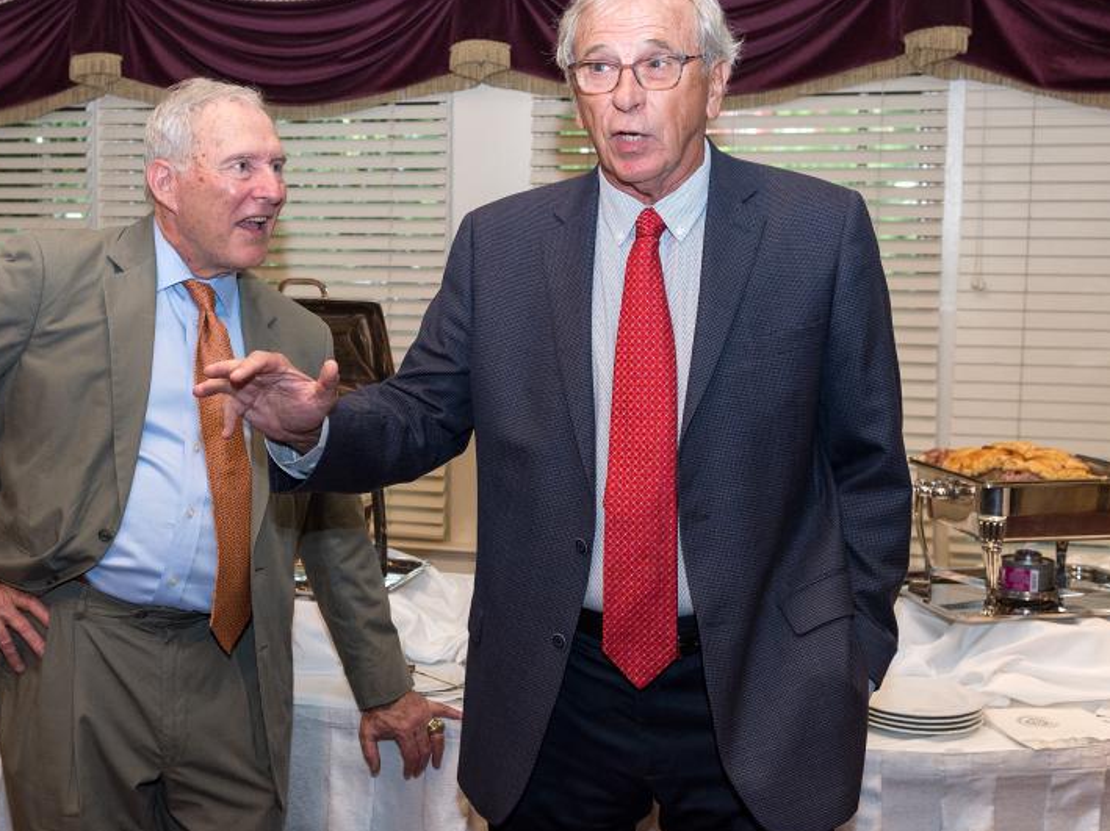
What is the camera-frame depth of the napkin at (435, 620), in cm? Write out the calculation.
Edge pixels: (430, 565), (430, 664)
Real size across the line of sight ≈ 18.4 cm
Size in the image = 664 − 565 = 99 px
Focal length ≈ 1440 px
Distance = focal length × real size ÷ size in the image = 1440 × 18.4 ÷ 99 = 267.6 cm
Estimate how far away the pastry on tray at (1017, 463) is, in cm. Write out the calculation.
Edge pixels: (921, 461), (1083, 461)
Real size across the line of sight ≈ 30.4 cm
Size in the image = 1083 − 921 = 162 px
Distance = focal length × real size ÷ size in the image = 1440 × 30.4 ÷ 162 = 270.2 cm
